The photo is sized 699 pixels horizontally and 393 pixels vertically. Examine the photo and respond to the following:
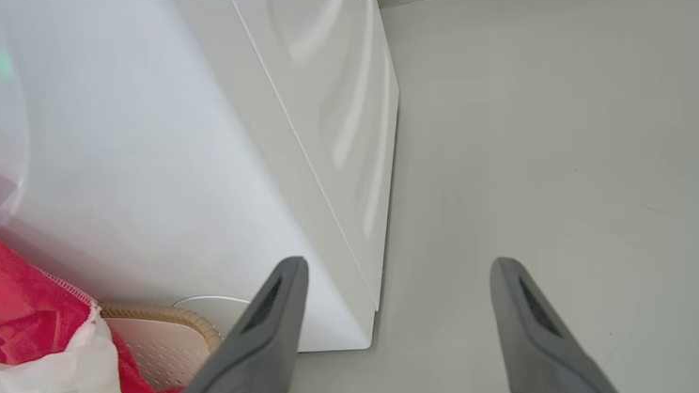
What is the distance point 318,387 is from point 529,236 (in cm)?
26.4

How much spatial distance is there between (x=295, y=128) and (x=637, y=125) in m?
0.453

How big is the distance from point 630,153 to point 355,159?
1.081 ft

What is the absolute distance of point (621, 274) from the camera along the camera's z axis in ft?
1.367

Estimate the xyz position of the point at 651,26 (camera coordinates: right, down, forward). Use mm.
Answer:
(453, -256, 683)

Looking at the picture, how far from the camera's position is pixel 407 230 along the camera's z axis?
21.12 inches

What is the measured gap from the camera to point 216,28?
0.771 ft

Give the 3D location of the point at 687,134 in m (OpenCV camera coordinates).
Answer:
(0.390, -0.072, 0.514)

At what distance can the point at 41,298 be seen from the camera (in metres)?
0.336

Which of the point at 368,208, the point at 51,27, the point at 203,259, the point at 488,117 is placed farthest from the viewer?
the point at 488,117

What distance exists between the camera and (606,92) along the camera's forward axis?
0.608 meters

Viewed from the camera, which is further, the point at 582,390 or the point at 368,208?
the point at 368,208

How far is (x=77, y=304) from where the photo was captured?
34.8 centimetres

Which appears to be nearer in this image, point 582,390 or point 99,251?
point 582,390

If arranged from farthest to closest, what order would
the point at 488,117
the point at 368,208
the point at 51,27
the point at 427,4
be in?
the point at 427,4, the point at 488,117, the point at 368,208, the point at 51,27

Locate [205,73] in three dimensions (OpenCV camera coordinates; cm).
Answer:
(-6.7, -5.7, 22.6)

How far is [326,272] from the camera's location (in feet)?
1.098

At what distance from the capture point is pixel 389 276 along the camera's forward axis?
49.4cm

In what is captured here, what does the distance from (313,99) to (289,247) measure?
0.113m

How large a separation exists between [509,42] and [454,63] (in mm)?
99

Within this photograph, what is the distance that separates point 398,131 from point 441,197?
0.156 metres

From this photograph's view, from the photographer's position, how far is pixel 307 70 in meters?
0.347

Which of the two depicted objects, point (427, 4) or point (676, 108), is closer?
point (676, 108)
